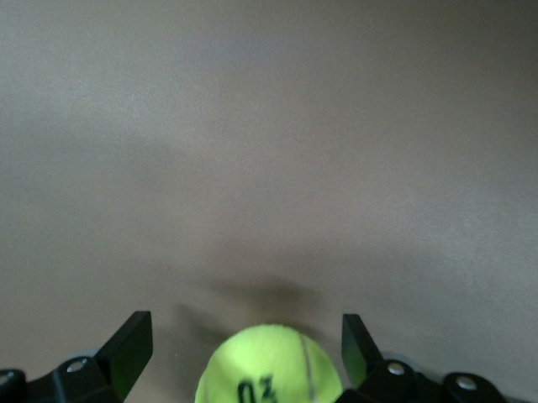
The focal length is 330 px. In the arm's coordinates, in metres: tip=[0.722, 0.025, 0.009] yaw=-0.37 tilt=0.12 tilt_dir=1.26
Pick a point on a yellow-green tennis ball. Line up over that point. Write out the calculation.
Yellow-green tennis ball: pixel (270, 363)
Where the gripper would land: (249, 321)
Gap right in the picture ~ 0.010 m
Gap up in the picture ~ -0.007 m
Picture right, in the arm's axes = (cos(yaw), sin(yaw)) = (cos(-0.37), sin(-0.37)) = (0.932, -0.362)
Picture up, in the arm's axes = (-sin(yaw), cos(yaw)) = (0.362, 0.932)
Move = gap right * picture right + gap up * picture up = 0.010 * (0.932, -0.362) + (-0.007) * (0.362, 0.932) = (0.007, -0.010) m
Goal = tip + move = (0.722, 0.025) + (0.007, -0.010) = (0.729, 0.015) m
Distance to move = sqrt(0.007**2 + (-0.010)**2) = 0.012 m
Already lined up (within 0.02 m)? 0.012 < 0.02, so yes
